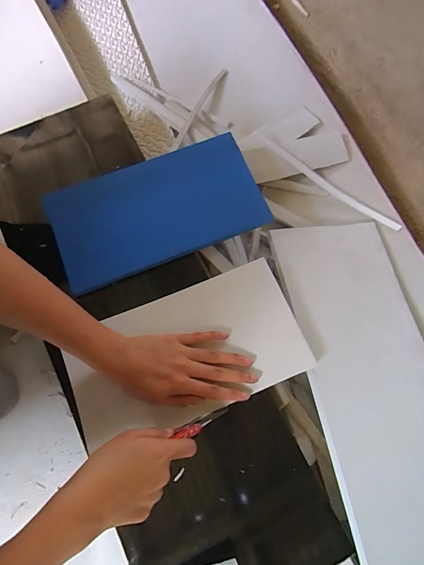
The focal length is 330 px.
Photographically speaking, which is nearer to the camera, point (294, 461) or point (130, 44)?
point (294, 461)

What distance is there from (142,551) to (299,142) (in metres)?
0.61

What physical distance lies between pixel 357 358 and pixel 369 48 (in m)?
0.72

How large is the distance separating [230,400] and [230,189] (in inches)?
11.22

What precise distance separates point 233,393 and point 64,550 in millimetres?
209

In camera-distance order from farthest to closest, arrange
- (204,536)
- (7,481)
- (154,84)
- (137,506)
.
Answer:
1. (154,84)
2. (7,481)
3. (204,536)
4. (137,506)

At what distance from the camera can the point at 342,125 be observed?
601mm

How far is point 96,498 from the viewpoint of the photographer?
261 mm

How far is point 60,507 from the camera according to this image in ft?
0.82

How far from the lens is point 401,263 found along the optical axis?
53.1cm

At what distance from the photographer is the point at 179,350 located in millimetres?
394

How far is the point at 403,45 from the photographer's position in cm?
76.6

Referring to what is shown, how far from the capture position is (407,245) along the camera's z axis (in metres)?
0.54

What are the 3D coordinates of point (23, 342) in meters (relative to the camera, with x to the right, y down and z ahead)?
(-0.274, 0.087, 0.483)

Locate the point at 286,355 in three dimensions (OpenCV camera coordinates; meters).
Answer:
(0.092, 0.090, 0.411)

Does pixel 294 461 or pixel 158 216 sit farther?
pixel 158 216

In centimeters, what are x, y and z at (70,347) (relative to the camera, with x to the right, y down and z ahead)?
(-14.6, 6.8, 34.4)

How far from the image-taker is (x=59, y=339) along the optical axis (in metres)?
0.34

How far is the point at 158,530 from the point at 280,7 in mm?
1047

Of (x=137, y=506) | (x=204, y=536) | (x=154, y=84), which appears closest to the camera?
(x=137, y=506)

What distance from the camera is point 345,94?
0.73 meters

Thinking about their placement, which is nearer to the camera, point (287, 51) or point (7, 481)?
point (7, 481)

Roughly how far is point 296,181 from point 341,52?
0.44 meters
